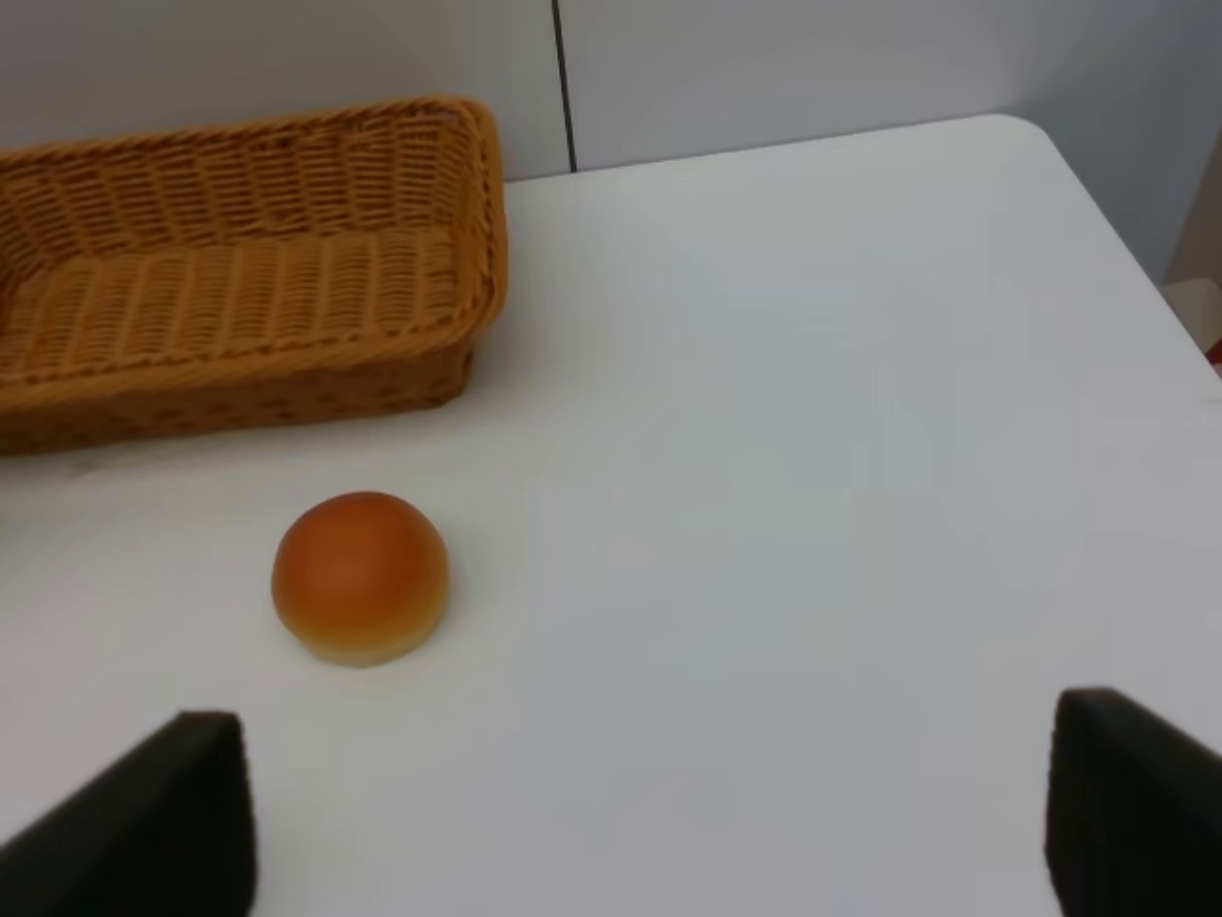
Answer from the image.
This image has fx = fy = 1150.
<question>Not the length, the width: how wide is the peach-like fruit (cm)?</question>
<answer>6.6 cm</answer>
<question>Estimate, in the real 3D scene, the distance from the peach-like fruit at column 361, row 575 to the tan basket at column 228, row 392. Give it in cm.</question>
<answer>13.5 cm</answer>
